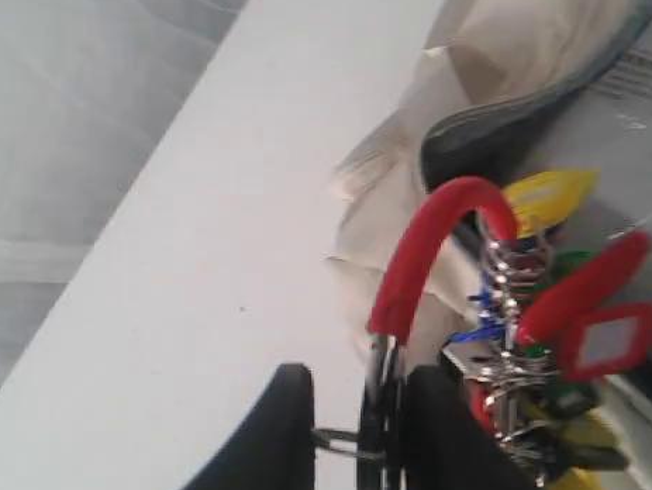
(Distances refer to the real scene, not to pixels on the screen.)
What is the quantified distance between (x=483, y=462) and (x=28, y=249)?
0.706 metres

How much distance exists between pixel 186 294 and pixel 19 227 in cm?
19.6

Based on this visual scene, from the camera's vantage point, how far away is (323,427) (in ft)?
0.307

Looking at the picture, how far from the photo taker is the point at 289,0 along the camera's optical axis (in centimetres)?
59.3

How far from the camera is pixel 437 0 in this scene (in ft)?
1.698

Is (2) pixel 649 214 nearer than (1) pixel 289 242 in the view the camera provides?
Yes

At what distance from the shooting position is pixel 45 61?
0.587 meters

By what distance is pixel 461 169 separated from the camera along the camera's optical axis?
364 mm

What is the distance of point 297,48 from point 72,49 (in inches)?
7.47

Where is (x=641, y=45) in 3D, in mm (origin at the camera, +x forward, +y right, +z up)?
(349, 161, 102)

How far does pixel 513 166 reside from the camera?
377 millimetres

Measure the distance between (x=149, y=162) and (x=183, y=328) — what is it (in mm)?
164

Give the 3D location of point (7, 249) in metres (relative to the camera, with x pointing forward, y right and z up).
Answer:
(0.699, -0.312, -0.005)

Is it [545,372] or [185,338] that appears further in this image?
[185,338]

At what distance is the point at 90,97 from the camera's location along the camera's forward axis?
0.634 metres

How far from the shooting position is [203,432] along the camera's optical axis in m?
0.597
